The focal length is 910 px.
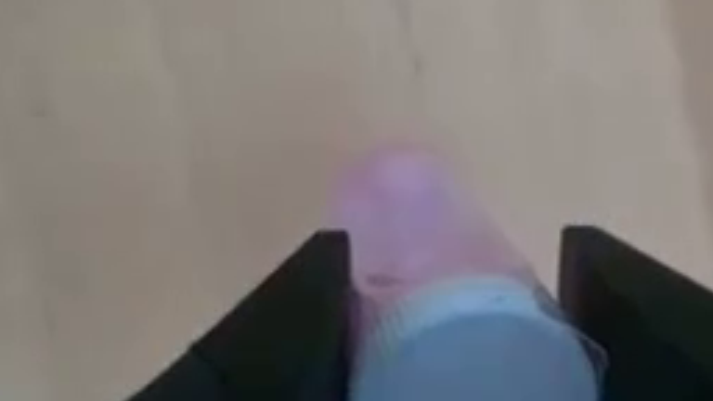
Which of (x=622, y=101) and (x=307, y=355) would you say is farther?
(x=622, y=101)

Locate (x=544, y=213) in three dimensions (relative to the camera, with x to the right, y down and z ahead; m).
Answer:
(0.053, 0.003, 0.256)

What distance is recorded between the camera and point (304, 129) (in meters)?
0.249

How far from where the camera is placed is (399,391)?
90mm

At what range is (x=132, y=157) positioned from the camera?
24.6cm

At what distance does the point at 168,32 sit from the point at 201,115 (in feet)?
0.080

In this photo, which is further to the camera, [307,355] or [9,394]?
[9,394]

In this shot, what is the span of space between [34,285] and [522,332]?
18.9 centimetres

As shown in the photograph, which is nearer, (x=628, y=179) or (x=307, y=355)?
(x=307, y=355)

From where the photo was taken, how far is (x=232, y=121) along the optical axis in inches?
9.74

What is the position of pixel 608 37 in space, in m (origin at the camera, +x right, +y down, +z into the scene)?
(0.072, -0.046, 0.252)

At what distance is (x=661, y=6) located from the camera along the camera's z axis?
0.828ft

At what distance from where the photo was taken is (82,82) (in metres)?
0.244

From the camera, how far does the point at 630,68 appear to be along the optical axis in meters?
0.254

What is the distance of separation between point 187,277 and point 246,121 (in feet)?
0.149

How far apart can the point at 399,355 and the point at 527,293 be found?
15 mm

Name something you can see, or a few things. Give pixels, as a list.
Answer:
- pink medicine bottle [402,207]

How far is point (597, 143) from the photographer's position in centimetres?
25.5
